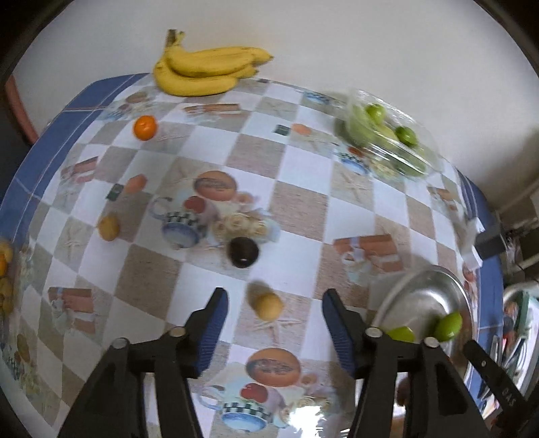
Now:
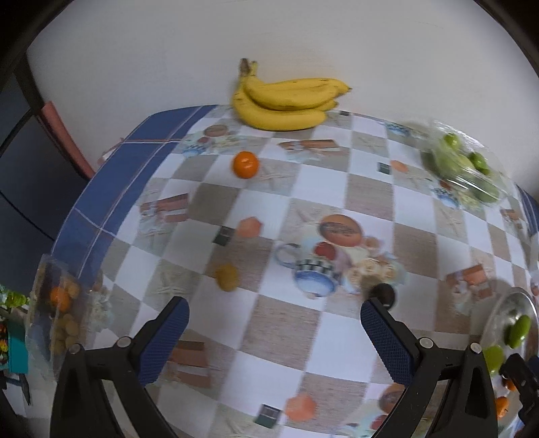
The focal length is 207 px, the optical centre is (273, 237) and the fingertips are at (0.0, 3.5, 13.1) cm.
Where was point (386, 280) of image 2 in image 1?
[253, 236]
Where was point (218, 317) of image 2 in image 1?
[100, 265]
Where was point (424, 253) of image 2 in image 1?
[309, 214]
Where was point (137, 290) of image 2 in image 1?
[50, 246]
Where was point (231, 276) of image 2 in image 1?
[109, 226]
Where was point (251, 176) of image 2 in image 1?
[149, 137]
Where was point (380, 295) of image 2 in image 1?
[238, 249]
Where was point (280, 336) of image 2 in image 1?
[146, 284]
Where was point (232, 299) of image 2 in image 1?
[112, 248]
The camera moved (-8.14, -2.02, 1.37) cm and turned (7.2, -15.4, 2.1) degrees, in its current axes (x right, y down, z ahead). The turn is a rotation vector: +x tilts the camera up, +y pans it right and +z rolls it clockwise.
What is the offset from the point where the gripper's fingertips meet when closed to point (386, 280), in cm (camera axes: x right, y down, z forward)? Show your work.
Match in image 1: (253, 236)
Lens distortion: too large to triangulate
Depth by eye ≈ 19.2 cm
Right of the camera ≈ 11.9 cm
Down from the camera ≈ 4.6 cm
From the fingertips = (right, down, depth) − fingertips = (11.9, 4.6, 19.2) − (0.0, 3.5, 13.1) = (11.9, 1.1, 6.1) cm
Between the fingers? no
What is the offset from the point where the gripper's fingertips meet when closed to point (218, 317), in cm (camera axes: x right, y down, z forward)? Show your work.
Match in image 1: (100, 265)
Lens distortion: too large to triangulate
Depth by eye ≈ 19.3 cm
Right of the camera ≈ -5.5 cm
Down from the camera ≈ 8.2 cm
From the fingertips = (right, down, depth) − fingertips = (-5.5, 8.2, 19.3) − (0.0, 3.5, 13.1) = (-5.5, 4.7, 6.2) cm
Between the fingers? no
